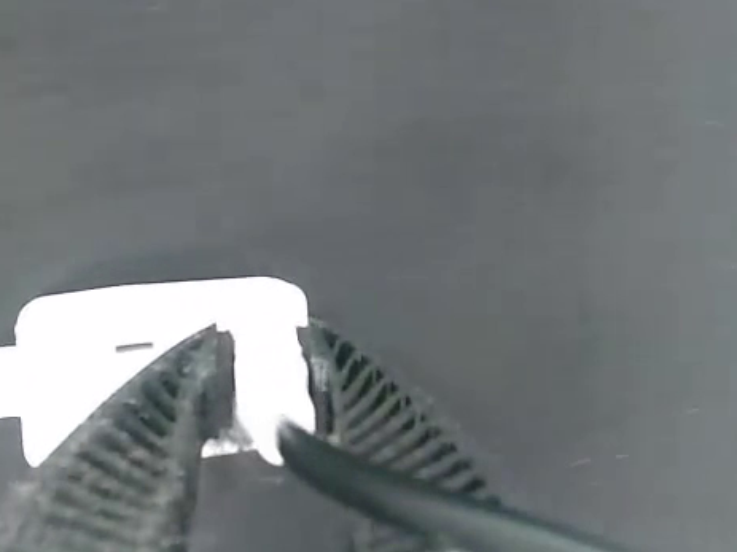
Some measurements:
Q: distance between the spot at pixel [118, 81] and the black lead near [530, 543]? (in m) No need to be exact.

0.11 m.

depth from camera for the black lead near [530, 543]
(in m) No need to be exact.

0.09 m.

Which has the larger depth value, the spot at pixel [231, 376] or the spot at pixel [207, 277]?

The spot at pixel [207, 277].

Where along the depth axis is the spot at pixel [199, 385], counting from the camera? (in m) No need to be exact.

0.11 m.

